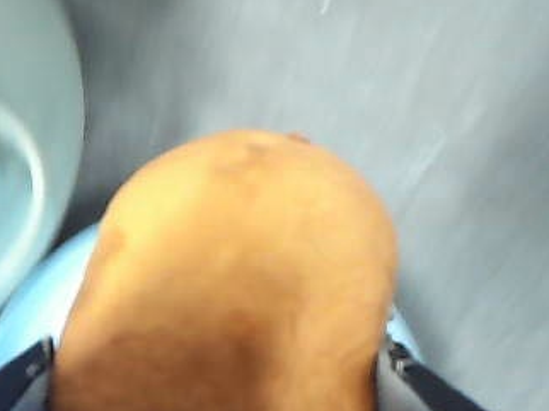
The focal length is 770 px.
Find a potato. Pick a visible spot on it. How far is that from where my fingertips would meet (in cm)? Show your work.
Where the fingertips would meet: at (214, 357), depth ≈ 13.4 cm
Potato: at (213, 398), depth ≈ 11.2 cm
Ahead = object depth - fingertip depth = 11.2 - 13.4 = -2.2 cm
Right of the fingertips ≈ 0.0 cm
Down from the fingertips ≈ 0.2 cm
Distance = √(ahead² + right² + down²) = √((-2.2)² + 0.0² + 0.2²) = 2.2 cm
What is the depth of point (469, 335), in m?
0.34
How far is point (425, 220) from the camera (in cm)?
35.3
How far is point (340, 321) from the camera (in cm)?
11.9
